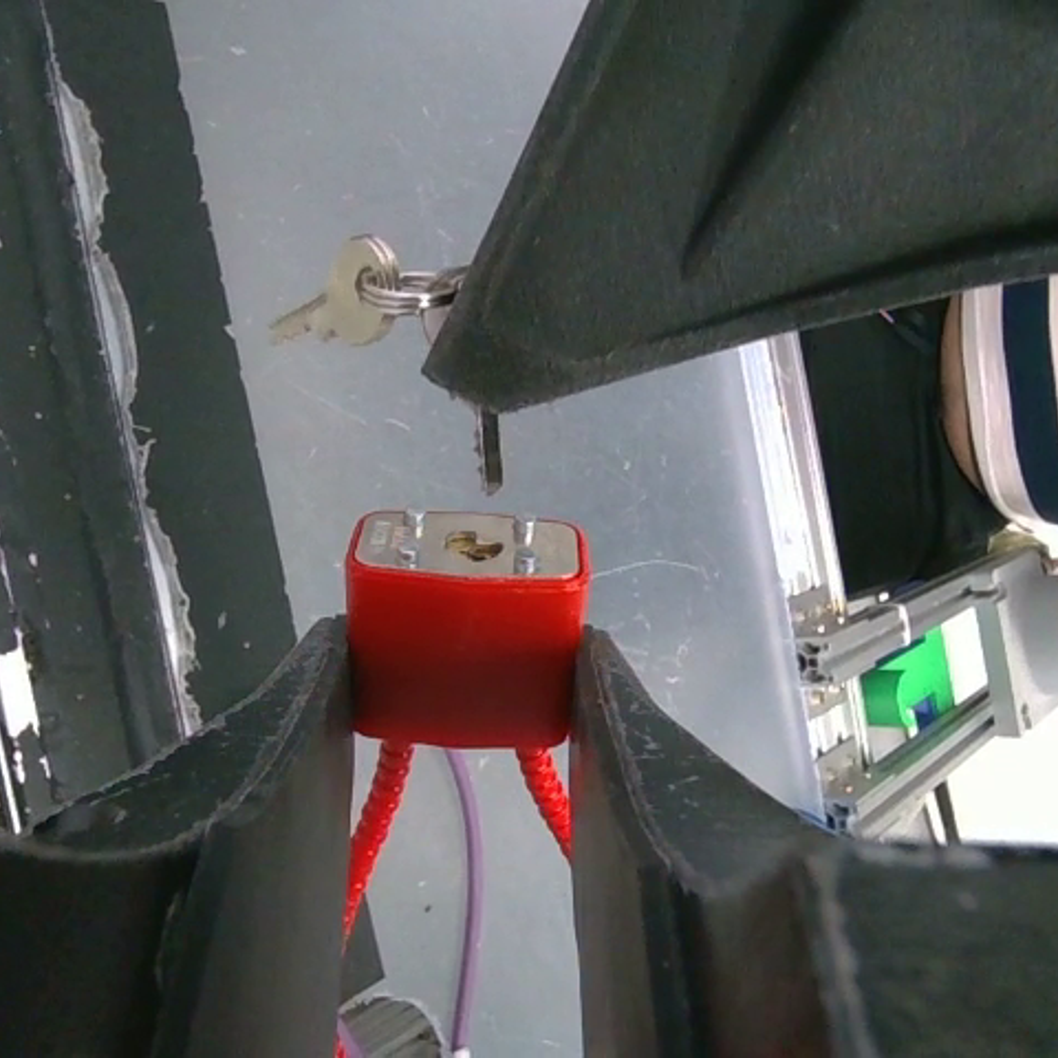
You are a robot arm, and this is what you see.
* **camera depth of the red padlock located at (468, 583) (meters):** 0.127
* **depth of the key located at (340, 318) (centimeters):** 13.1
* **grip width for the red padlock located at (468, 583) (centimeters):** 3.2
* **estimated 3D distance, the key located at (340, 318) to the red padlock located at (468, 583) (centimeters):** 4.0
